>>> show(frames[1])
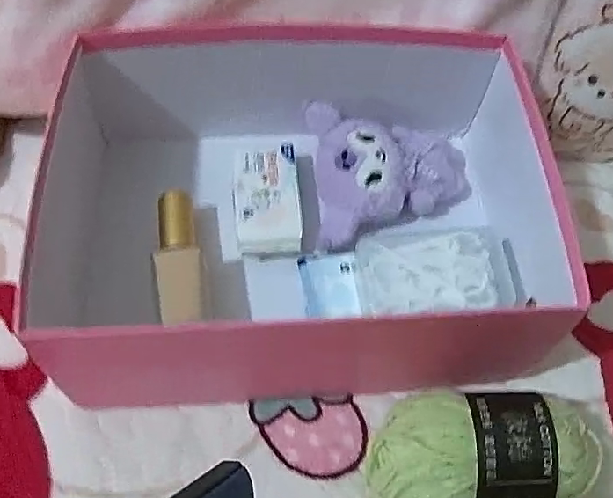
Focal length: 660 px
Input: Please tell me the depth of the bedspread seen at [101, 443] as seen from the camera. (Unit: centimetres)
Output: around 35.7 centimeters
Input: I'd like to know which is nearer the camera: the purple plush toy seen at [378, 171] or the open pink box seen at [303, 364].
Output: the open pink box
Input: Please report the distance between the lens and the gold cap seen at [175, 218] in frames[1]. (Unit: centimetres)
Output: around 40.8 centimeters
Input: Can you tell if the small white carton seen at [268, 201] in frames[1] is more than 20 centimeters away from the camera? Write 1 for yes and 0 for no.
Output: 1
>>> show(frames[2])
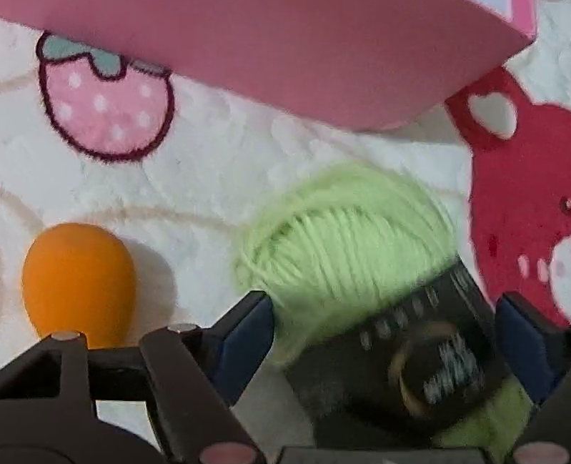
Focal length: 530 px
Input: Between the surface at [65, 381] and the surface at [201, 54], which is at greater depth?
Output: the surface at [201, 54]
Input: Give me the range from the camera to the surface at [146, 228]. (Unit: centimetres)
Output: around 19.9 centimeters
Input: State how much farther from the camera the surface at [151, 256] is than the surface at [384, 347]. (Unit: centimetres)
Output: around 7.1 centimeters
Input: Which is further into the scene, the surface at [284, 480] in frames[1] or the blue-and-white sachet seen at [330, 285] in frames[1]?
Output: the blue-and-white sachet seen at [330, 285] in frames[1]
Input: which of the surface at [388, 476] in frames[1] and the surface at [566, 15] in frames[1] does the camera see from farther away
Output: the surface at [566, 15] in frames[1]
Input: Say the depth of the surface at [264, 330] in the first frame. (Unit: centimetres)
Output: around 29.4 centimeters
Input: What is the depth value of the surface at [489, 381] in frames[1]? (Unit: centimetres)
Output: around 38.2 centimeters
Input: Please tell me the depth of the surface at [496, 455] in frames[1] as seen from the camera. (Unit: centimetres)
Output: around 29.6 centimeters
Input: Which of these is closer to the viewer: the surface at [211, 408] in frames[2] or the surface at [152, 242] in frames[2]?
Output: the surface at [211, 408] in frames[2]
